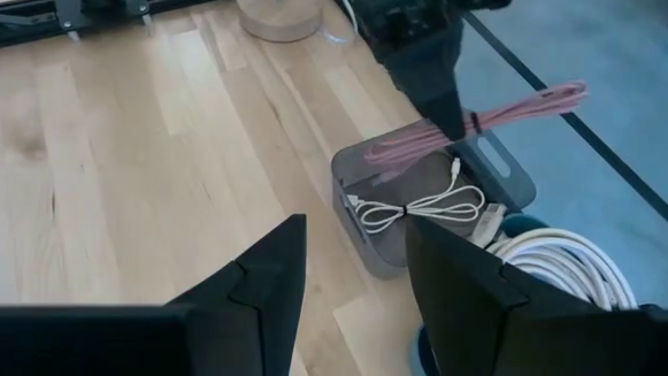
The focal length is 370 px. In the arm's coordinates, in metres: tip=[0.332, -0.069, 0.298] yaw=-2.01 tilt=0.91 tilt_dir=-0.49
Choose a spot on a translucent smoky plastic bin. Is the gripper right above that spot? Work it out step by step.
Translucent smoky plastic bin: at (493, 173)
Where the gripper would land: (317, 346)
Gap right in the image ≈ 0.205 m
Gap up in the image ≈ 0.184 m
Image right, in the arm's axes = (cos(yaw), sin(yaw)) = (cos(-2.01), sin(-2.01)) = (-0.425, -0.905)
Image up, in the arm's axes = (-sin(yaw), cos(yaw)) = (0.905, -0.425)
Move = gap right * image right + gap up * image up = 0.205 * (-0.425, -0.905) + 0.184 * (0.905, -0.425) = (0.079, -0.264) m
Goal = tip + move = (0.332, -0.069) + (0.079, -0.264) = (0.411, -0.333) m
Length of the move = sqrt(0.079^2 + (-0.264)^2) = 0.276 m
Lined up (within 0.02 m)? 0.276 >= 0.02, so no
